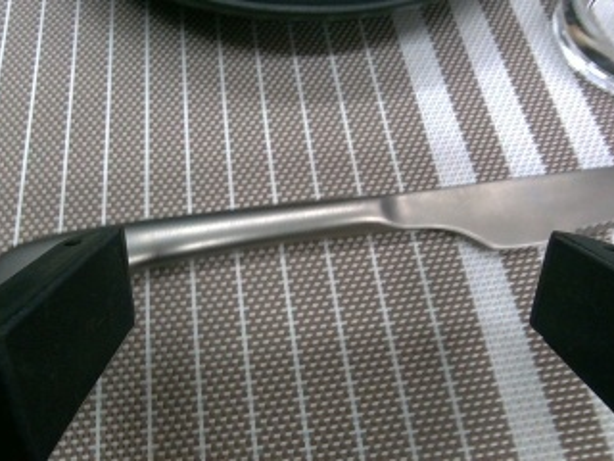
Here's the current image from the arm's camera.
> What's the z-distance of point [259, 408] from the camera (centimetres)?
Around 10.4 centimetres.
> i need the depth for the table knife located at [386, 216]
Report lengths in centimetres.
Roughly 11.8 centimetres from the viewpoint.
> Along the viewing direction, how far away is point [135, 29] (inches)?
I'd say 5.7 inches.
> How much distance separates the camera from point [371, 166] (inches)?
Its depth is about 5.1 inches.
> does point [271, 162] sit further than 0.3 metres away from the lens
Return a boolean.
False
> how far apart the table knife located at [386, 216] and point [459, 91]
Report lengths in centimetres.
approx 5.6 centimetres
